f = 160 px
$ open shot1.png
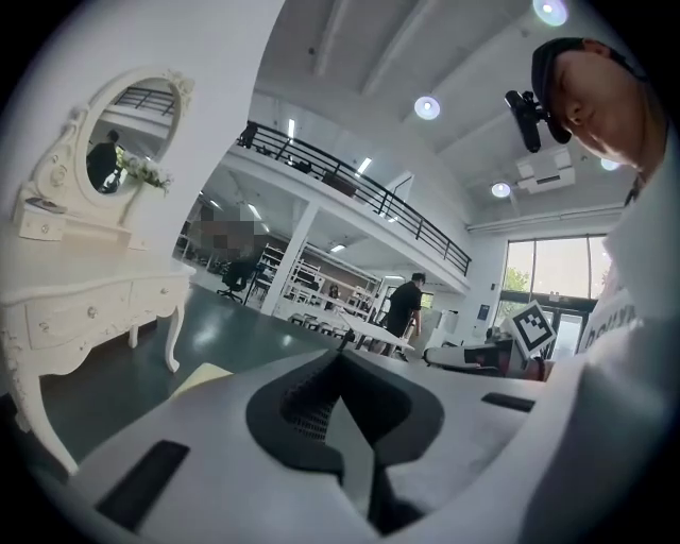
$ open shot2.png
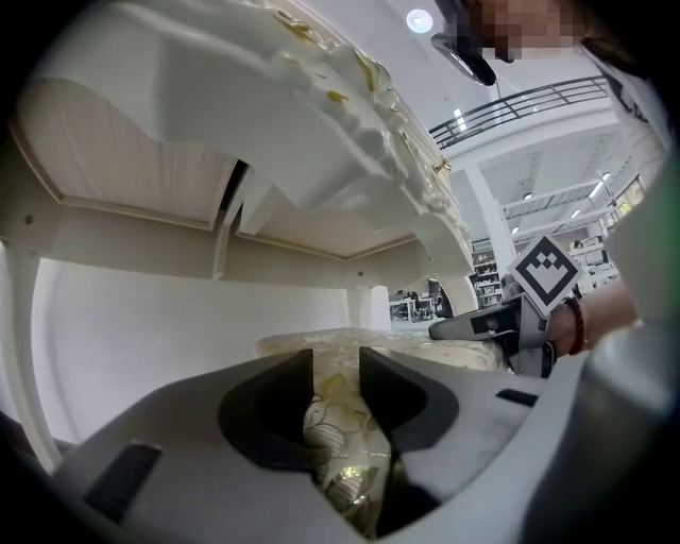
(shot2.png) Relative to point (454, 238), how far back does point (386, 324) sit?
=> 64 centimetres
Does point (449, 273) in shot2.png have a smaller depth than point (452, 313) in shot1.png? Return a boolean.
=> true
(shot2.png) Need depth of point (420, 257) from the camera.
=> 40 centimetres
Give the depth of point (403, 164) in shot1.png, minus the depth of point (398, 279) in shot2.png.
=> 356 centimetres
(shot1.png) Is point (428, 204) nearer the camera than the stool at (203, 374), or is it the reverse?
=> the stool at (203, 374)
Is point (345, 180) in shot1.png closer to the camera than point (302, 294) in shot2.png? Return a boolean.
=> false
